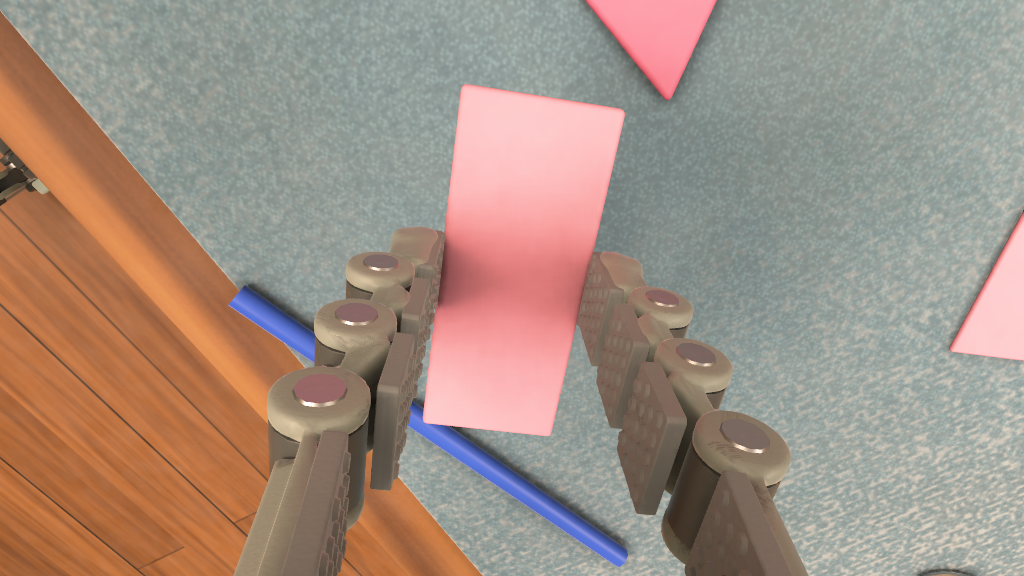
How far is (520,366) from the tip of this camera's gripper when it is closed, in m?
0.032

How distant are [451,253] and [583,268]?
36 millimetres

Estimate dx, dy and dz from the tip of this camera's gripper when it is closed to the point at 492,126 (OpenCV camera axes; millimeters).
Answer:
(-6, -45, -3)

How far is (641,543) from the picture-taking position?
1.196 feet

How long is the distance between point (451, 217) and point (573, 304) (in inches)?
1.63

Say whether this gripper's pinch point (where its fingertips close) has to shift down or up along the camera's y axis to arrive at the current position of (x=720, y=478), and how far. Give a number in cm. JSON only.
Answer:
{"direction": "down", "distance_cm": 2.3}

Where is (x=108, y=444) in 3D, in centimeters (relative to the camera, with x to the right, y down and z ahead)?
(-81.6, 31.7, 123.0)

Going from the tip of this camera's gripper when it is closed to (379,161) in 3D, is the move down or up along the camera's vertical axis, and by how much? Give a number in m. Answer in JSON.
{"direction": "up", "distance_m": 0.060}

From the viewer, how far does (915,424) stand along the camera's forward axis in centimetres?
33.1

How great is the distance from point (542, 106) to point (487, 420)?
94 millimetres

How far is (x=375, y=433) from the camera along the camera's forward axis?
100 millimetres

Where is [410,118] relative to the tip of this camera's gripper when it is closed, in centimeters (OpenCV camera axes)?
(-4.3, -7.6, 10.2)

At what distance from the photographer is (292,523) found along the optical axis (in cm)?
7.0

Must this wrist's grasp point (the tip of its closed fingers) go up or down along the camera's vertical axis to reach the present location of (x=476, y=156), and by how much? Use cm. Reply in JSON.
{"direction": "up", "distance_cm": 3.8}

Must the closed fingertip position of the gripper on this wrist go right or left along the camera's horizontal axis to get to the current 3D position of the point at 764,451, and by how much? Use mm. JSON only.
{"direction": "right", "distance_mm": 38}

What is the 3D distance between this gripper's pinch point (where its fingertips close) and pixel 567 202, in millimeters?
31

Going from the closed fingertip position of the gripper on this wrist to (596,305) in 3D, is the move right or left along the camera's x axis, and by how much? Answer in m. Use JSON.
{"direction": "right", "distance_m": 0.020}

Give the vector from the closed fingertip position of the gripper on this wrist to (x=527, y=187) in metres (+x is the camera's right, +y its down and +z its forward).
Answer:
(0.003, -0.031, 0.004)

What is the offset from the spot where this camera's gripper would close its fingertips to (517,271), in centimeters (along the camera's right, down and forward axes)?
(0.1, -1.0, 1.4)

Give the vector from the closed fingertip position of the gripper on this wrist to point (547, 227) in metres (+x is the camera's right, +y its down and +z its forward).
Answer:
(0.008, -0.021, 0.009)
